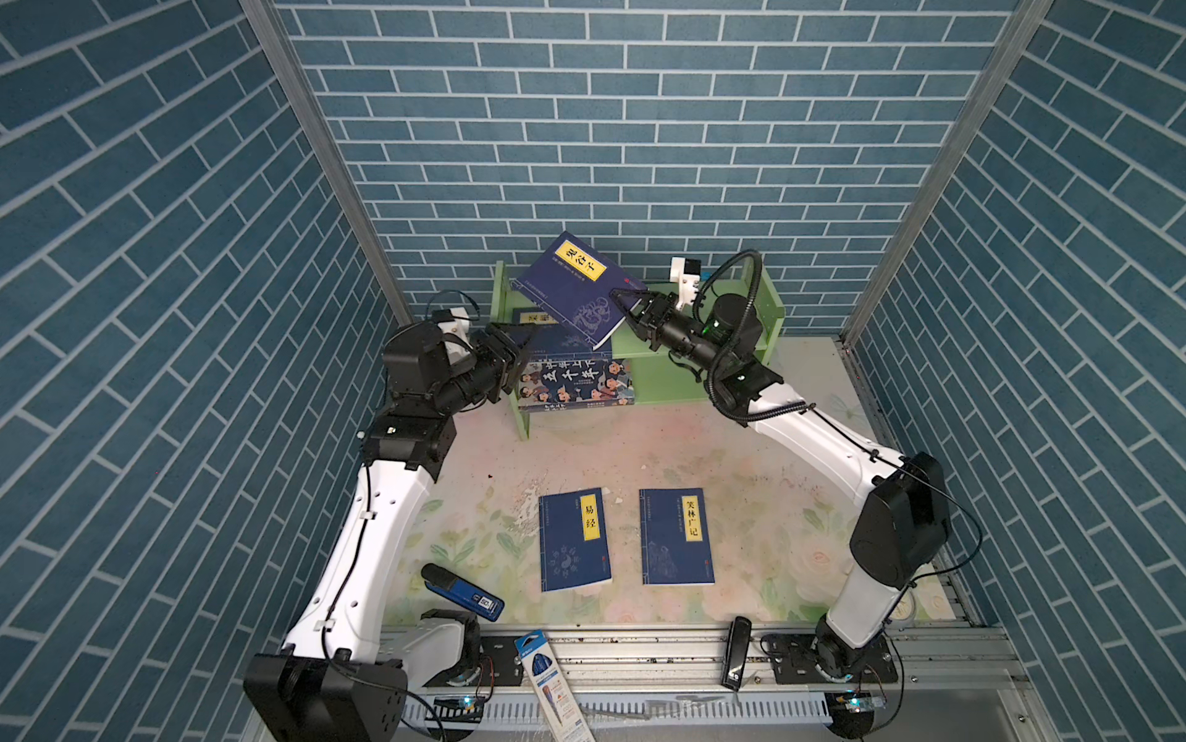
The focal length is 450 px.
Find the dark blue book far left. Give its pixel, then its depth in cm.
(551, 506), 92.8 cm
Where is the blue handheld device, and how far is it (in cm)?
(448, 584), 79.3 cm
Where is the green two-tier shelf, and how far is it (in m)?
(523, 423), 0.979 m
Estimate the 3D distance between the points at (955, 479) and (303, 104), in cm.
140.5
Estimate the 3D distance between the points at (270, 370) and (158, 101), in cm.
37.9
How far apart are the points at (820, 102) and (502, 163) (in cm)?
61.4
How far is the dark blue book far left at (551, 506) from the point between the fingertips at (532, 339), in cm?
39.5
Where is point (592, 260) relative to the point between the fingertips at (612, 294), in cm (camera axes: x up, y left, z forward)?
6.1, 3.2, 2.6
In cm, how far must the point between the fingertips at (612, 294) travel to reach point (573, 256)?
10.1
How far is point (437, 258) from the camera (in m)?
1.09
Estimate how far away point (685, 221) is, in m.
1.02
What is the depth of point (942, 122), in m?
0.86
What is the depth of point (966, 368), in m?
0.86
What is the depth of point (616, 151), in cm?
90.1
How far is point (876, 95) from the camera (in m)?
0.83
